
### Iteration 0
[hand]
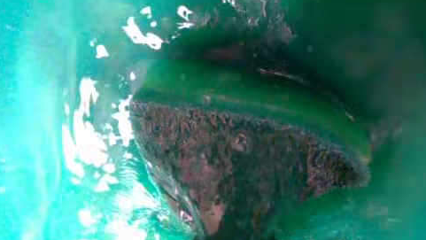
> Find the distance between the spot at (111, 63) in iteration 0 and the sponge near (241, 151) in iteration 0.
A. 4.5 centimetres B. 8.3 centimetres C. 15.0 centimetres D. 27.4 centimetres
A. 4.5 centimetres

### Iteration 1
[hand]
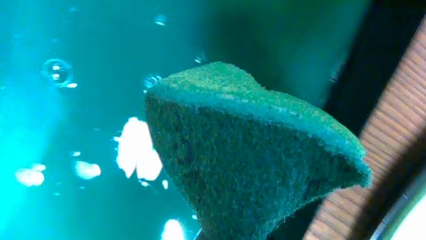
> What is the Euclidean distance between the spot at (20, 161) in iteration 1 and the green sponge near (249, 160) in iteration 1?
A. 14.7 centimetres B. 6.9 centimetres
A. 14.7 centimetres

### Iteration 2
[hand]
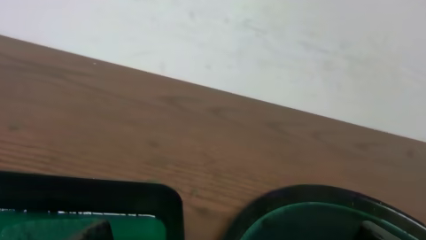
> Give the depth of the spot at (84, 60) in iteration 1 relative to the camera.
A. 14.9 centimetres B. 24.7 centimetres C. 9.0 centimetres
A. 14.9 centimetres
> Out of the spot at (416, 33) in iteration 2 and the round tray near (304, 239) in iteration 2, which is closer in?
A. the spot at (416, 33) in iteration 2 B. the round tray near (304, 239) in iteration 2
B. the round tray near (304, 239) in iteration 2
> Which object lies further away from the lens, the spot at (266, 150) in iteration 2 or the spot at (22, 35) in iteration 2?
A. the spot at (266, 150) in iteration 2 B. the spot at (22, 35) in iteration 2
B. the spot at (22, 35) in iteration 2
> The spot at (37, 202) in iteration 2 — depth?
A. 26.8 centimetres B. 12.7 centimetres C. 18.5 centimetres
A. 26.8 centimetres
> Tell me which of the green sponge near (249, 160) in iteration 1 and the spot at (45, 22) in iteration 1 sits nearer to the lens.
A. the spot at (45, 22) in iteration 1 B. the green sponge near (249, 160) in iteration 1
B. the green sponge near (249, 160) in iteration 1
